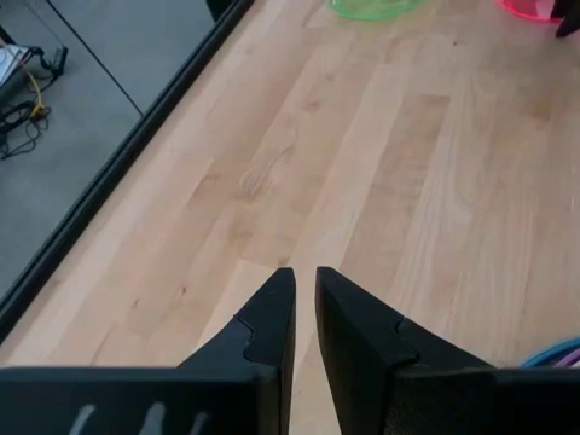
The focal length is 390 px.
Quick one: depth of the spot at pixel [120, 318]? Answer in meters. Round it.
0.37 meters.
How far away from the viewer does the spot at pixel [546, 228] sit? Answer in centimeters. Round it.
33 centimeters.
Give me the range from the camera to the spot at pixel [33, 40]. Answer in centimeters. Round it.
261 centimeters.
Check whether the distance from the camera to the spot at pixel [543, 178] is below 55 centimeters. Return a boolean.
True
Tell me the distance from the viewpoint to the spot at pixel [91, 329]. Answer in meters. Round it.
0.37 meters.
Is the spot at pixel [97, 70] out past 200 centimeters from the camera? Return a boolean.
True
